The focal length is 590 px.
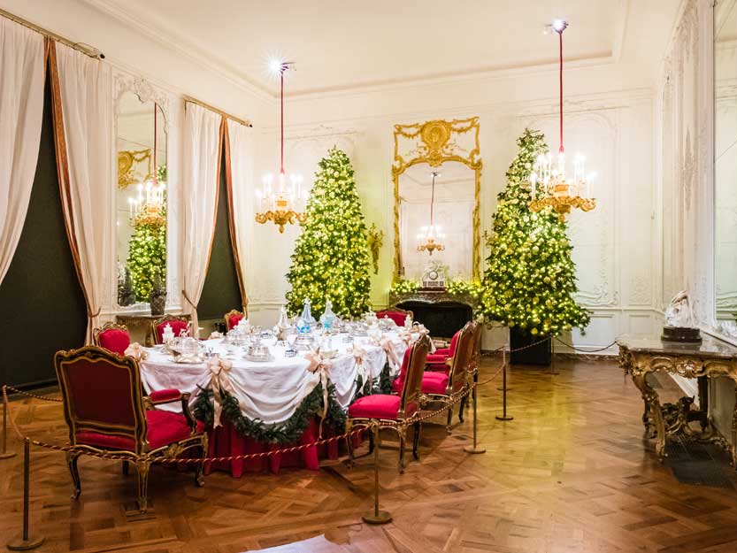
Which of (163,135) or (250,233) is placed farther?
(250,233)

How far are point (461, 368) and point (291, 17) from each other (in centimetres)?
578

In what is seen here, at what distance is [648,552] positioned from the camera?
3090 mm

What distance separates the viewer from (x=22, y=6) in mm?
6782

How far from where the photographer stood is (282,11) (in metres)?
8.21

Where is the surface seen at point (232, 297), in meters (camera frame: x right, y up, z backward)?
(-2.58, -0.40, -10.97)

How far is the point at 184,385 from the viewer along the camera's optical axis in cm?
416

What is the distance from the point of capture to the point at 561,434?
5393 mm

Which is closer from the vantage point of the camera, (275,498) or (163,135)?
(275,498)

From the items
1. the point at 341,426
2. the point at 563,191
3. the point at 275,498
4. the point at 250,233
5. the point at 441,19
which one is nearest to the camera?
the point at 275,498

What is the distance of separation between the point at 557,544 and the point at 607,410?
3.59 metres

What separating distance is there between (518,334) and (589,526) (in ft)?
21.1

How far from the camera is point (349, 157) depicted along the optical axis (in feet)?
38.1

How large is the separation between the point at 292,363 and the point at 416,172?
24.8 feet

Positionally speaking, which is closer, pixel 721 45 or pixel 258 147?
pixel 721 45

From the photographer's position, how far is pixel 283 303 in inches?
472

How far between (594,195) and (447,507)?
315 inches

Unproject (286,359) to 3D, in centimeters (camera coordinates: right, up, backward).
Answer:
(-62, -63, -441)

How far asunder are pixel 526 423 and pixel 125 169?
648 centimetres

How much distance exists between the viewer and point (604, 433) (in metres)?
5.46

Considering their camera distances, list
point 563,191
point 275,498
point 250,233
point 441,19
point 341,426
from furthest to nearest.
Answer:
point 250,233 > point 441,19 > point 563,191 > point 341,426 > point 275,498

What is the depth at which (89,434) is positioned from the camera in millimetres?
3578

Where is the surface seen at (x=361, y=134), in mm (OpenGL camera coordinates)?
(-147, 2814, -11638)
